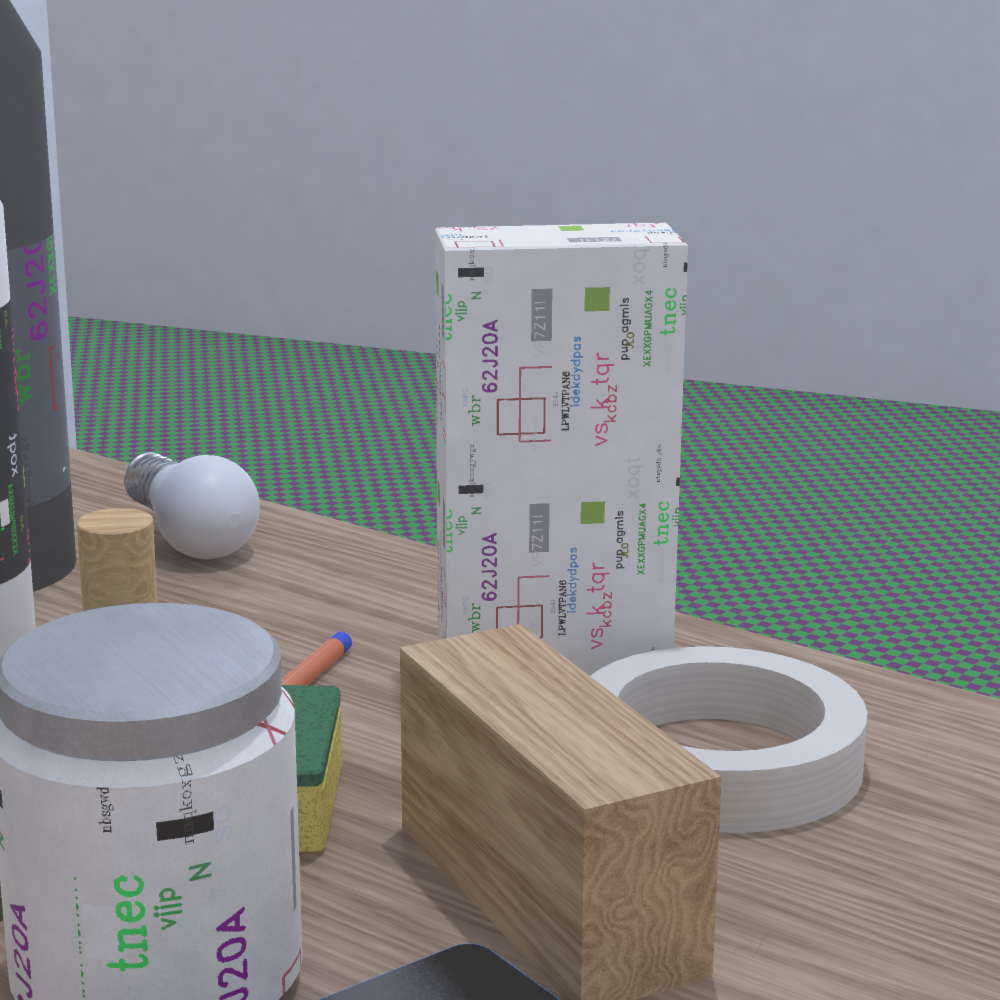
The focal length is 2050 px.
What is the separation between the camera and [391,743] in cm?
77.5

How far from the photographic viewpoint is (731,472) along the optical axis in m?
3.12

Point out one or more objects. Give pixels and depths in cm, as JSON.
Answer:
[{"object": "block", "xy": [560, 814], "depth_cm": 59.8}]

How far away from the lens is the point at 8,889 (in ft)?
1.92

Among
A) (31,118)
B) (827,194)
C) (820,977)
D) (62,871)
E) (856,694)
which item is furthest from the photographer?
(827,194)

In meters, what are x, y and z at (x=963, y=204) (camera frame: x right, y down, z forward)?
(0.755, -0.481, 3.344)

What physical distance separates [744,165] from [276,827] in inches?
117.12

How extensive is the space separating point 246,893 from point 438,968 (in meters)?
0.07

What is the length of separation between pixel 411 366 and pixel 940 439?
3.142 ft

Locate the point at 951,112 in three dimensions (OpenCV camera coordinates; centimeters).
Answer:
(72.7, -62.4, 330.5)

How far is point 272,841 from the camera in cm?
58.5

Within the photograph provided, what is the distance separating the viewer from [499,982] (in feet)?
1.99

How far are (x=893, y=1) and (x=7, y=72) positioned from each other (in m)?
2.65

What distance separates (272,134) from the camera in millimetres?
3731

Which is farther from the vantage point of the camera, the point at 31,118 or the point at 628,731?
the point at 31,118

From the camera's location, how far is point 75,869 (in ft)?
1.85

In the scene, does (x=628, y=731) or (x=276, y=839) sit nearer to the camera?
(x=276, y=839)

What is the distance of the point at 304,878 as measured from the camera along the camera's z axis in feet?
2.23
